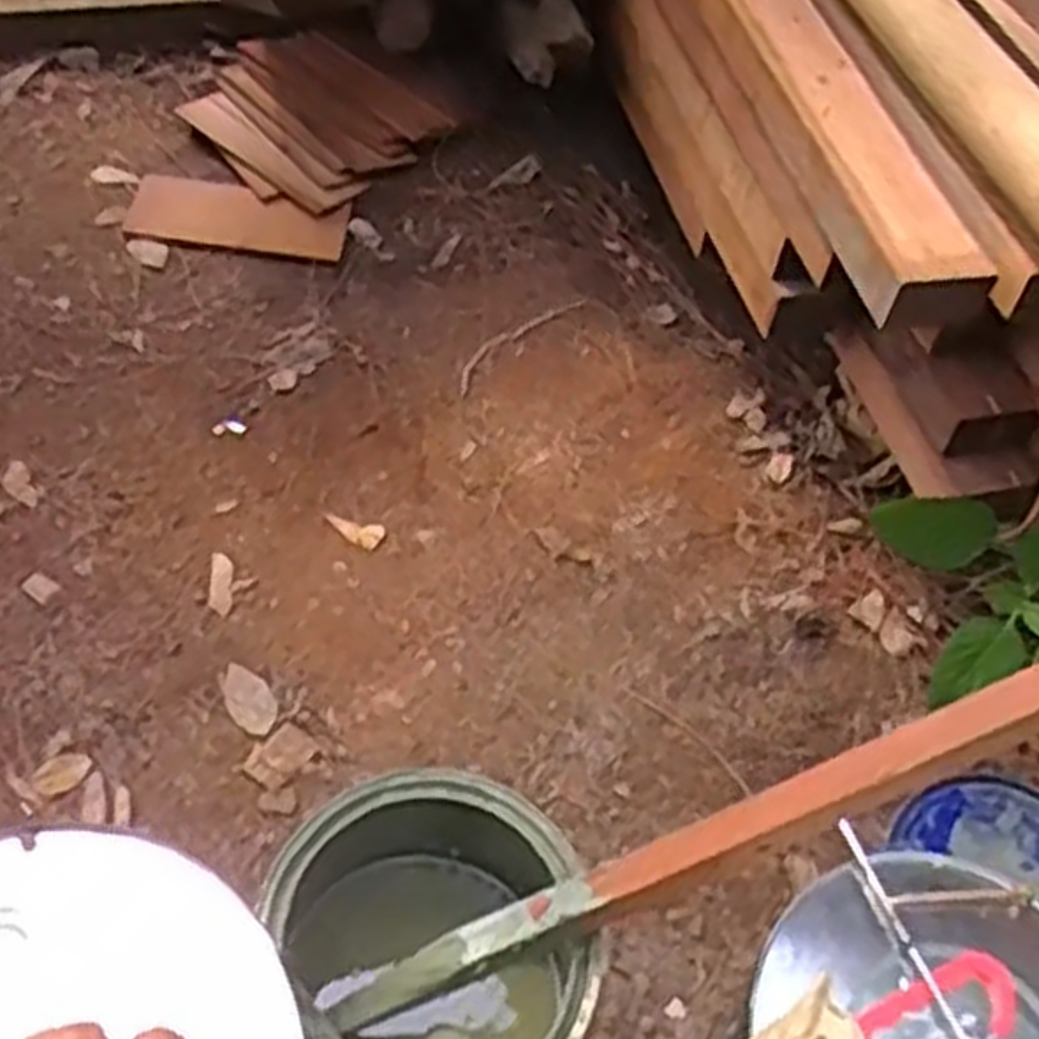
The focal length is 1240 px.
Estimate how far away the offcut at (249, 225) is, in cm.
118.9
